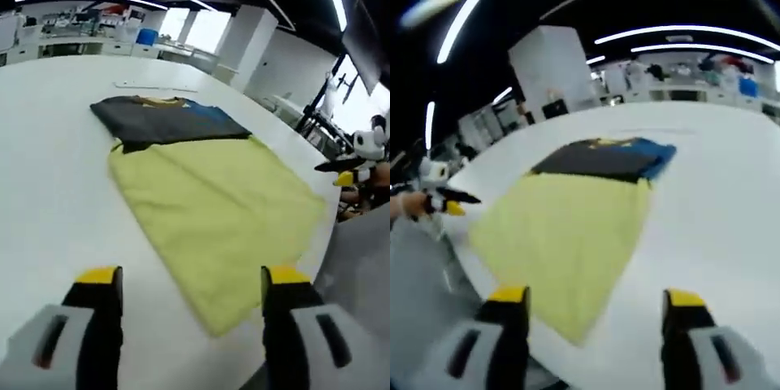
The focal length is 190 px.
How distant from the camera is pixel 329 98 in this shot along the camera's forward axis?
0.72 metres

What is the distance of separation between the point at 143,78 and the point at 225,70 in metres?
3.72

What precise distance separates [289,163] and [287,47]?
543.1 cm

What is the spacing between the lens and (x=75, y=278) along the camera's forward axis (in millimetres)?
117

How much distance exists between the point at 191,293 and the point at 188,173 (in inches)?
6.18

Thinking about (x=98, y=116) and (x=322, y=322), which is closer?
(x=322, y=322)

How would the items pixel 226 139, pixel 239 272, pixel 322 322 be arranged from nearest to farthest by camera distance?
pixel 322 322 → pixel 239 272 → pixel 226 139

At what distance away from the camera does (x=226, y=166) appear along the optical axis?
30.0 centimetres

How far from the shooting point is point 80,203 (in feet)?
0.54

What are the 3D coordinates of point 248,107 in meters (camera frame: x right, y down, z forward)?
(0.224, -0.364, 0.702)

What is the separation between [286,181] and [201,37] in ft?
20.65

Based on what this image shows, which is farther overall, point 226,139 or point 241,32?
point 241,32

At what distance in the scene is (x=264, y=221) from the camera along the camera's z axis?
0.25 meters

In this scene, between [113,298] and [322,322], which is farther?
[113,298]

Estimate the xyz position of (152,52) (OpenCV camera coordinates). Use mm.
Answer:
(-555, -1898, 1935)

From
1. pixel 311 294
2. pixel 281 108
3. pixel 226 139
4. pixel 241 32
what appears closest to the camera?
pixel 311 294

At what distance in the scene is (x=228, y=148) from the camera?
1.133 ft

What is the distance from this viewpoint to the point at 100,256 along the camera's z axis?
0.14 m

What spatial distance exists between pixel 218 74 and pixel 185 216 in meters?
4.16

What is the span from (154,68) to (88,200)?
2.505 ft

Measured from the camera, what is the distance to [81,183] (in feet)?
0.59

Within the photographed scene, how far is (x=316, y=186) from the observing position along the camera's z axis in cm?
41.6

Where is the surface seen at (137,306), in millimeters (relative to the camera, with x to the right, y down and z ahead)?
(-44, 87, 124)
